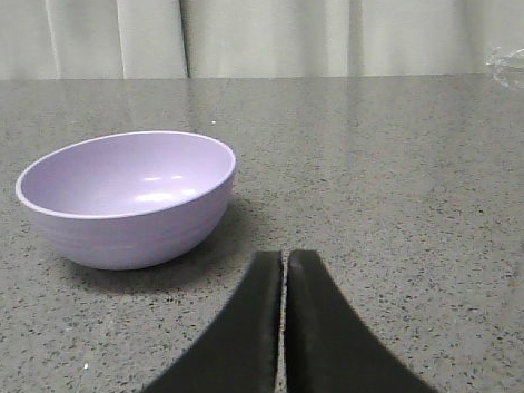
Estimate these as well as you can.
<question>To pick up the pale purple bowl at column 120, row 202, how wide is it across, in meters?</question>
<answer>0.110 m.</answer>
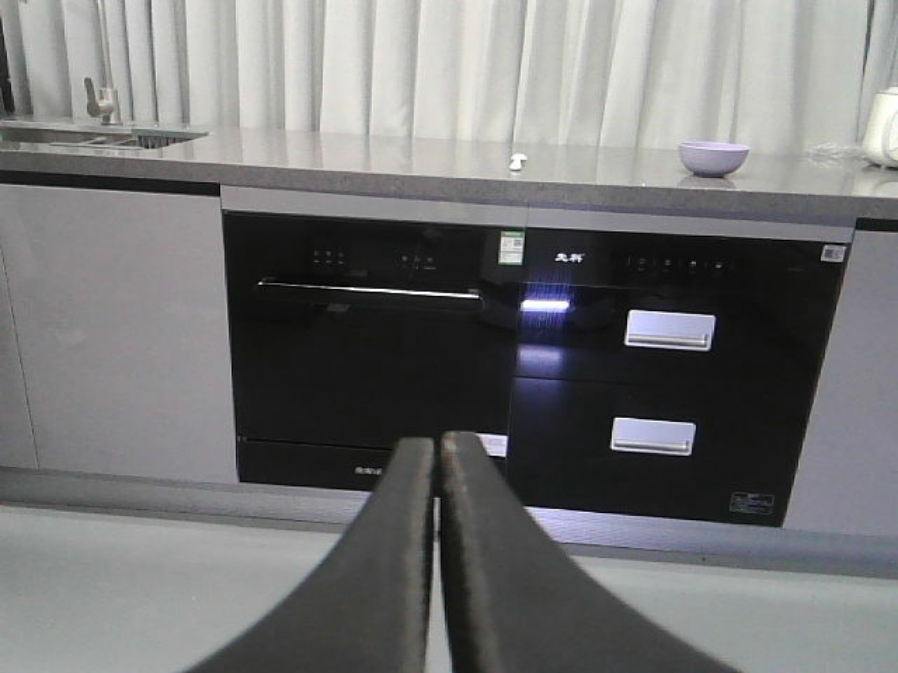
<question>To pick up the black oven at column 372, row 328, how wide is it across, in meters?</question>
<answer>0.571 m.</answer>
